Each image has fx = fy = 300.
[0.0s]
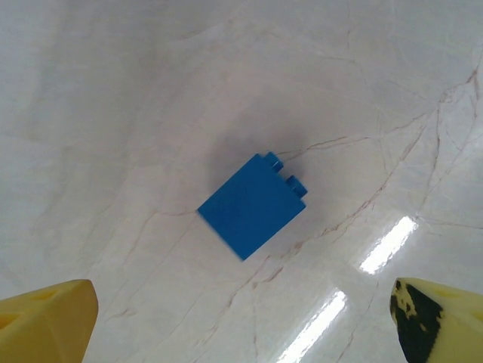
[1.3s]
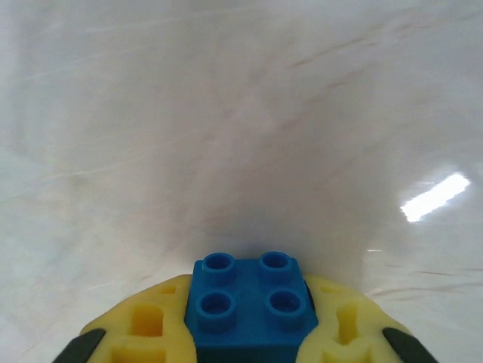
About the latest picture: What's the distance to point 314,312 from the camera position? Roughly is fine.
71 mm

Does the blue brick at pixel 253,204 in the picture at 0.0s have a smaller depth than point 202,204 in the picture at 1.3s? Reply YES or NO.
NO

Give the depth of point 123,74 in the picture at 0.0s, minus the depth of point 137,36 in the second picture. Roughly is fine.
87 mm

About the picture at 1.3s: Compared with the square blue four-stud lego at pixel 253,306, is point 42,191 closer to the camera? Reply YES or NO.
NO

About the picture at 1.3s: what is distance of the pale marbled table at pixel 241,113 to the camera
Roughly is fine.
79 mm

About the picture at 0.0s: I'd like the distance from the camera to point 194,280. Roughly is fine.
170 mm

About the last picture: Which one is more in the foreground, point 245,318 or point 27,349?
point 245,318

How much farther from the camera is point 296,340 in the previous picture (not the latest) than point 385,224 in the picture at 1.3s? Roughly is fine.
84 mm

